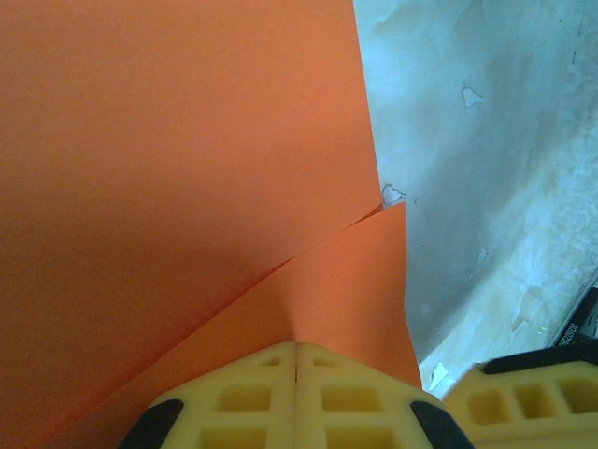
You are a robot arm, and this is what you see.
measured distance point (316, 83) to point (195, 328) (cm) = 6
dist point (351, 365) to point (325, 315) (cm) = 2
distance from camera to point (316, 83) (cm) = 8
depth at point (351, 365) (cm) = 8
